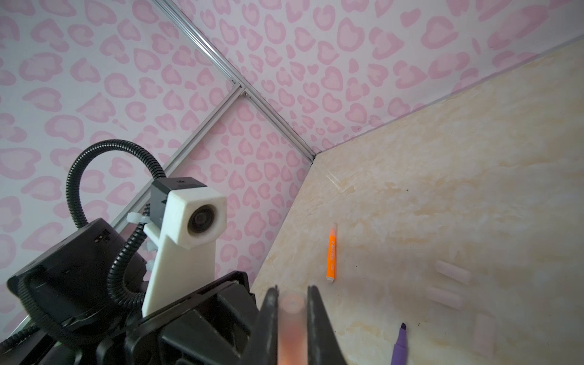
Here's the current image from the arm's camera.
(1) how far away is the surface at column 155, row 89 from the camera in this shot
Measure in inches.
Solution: About 25.2 in from the camera.
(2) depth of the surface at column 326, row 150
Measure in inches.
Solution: It's roughly 34.4 in from the lens.
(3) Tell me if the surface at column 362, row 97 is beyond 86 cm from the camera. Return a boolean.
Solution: false
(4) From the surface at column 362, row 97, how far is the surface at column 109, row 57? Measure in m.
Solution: Estimated: 0.748 m.
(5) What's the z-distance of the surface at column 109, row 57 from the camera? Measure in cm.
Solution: Looks like 58.9 cm.
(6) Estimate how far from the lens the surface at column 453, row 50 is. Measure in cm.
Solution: The surface at column 453, row 50 sits about 44.1 cm away.
